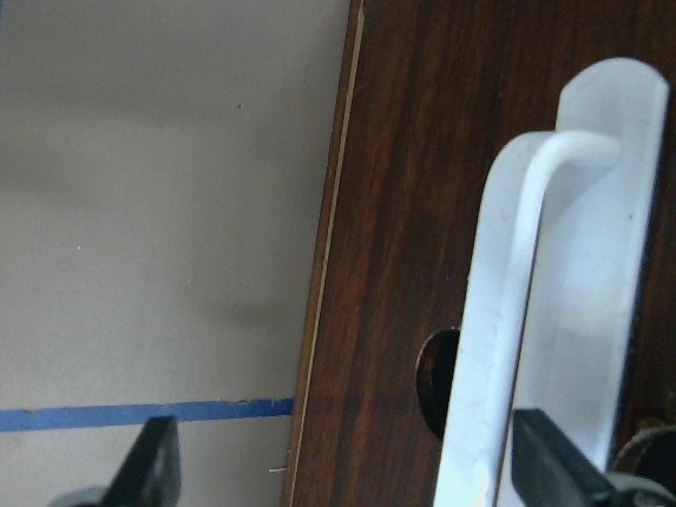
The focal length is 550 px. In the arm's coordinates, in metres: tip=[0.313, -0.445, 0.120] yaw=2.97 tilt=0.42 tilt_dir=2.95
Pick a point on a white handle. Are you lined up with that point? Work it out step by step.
White handle: pixel (603, 142)
Where the gripper would land: (223, 320)
Gap right in the picture ~ 0.050 m
Gap up in the picture ~ 0.081 m
Picture right, in the arm's axes = (cos(yaw), sin(yaw)) = (cos(2.97), sin(2.97)) = (-0.985, 0.171)
Picture up, in the arm's axes = (-sin(yaw), cos(yaw)) = (-0.171, -0.985)
Move = gap right * picture right + gap up * picture up = 0.050 * (-0.985, 0.171) + 0.081 * (-0.171, -0.985) = (-0.063, -0.071) m
Target = tip + move = (0.313, -0.445) + (-0.063, -0.071) = (0.250, -0.516) m
Distance to move = sqrt((-0.063)**2 + (-0.071)**2) = 0.095 m
Lined up (within 0.02 m)? 0.095 >= 0.02, so no
